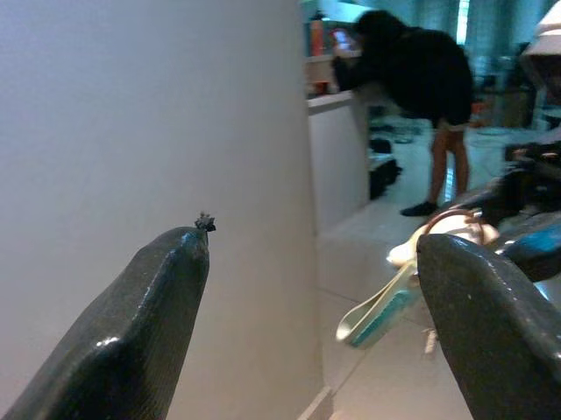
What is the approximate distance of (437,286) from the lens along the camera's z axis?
90 millimetres

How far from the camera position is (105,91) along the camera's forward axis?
39.9cm

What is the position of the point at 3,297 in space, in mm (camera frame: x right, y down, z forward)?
(-281, 86, 356)

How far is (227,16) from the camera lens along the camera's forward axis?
1.656ft

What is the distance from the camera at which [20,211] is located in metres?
0.356

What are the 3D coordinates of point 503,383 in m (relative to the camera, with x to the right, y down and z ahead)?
(0.041, 0.032, 0.067)

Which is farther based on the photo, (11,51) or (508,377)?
(11,51)

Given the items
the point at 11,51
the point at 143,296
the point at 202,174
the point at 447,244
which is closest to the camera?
the point at 143,296

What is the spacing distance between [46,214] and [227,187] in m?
0.250

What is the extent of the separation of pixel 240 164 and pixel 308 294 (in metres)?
0.387

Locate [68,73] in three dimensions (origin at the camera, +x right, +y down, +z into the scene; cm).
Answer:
(-22.3, -14.3, 36.8)

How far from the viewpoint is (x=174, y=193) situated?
489 mm

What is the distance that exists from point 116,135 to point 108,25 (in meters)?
0.118

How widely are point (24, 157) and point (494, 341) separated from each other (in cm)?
41.8

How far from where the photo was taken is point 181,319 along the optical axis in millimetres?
76

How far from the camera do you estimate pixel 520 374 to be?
62 mm

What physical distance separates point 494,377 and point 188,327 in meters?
0.064

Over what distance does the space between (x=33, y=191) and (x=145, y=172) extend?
0.124 meters

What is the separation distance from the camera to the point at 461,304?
79 mm

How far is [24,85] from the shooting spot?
34.1cm

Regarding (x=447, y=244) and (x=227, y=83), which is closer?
(x=447, y=244)

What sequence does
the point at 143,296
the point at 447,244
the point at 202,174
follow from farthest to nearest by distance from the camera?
the point at 202,174 > the point at 447,244 > the point at 143,296

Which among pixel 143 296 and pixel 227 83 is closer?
pixel 143 296
